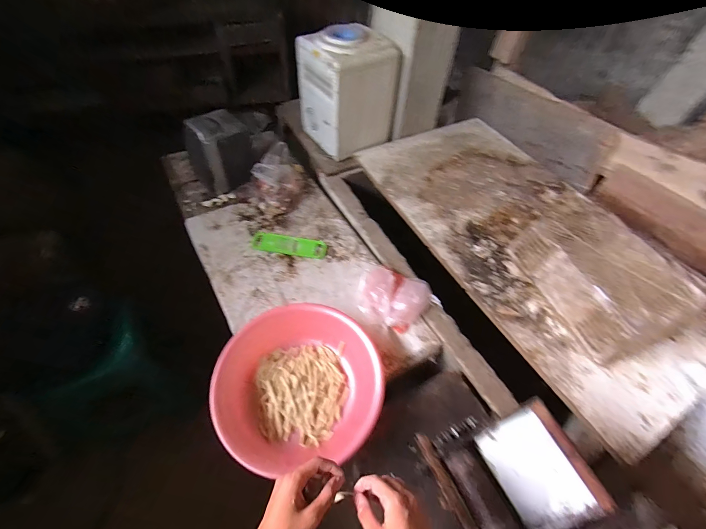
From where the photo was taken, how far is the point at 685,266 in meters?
1.22

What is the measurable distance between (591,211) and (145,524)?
5.966 ft

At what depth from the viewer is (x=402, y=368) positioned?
0.98 metres

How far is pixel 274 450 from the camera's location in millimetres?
784

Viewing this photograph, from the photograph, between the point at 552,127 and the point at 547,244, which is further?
the point at 552,127

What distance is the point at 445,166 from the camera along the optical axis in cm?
149.2

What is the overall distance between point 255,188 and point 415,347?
89.0 cm

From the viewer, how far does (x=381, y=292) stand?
3.407 ft

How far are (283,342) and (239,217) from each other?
607 mm

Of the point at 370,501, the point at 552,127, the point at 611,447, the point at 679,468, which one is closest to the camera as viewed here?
the point at 370,501

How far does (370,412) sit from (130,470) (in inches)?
34.28

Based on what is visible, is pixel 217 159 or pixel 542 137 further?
pixel 542 137

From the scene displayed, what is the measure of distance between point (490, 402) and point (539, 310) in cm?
36.9

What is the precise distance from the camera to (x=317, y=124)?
4.879 feet

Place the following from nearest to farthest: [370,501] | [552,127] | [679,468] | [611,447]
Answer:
[370,501], [611,447], [679,468], [552,127]

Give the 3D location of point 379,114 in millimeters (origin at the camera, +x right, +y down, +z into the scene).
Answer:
(118, -659, 1423)

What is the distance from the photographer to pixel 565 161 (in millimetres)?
1471

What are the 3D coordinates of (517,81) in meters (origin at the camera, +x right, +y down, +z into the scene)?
(0.779, -0.866, 1.535)

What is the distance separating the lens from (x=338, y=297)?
42.90 inches

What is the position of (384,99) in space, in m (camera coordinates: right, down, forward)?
(0.132, -0.703, 1.381)

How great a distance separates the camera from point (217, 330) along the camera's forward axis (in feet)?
4.29

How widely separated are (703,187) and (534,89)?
2.463ft

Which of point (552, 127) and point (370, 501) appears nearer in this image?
point (370, 501)
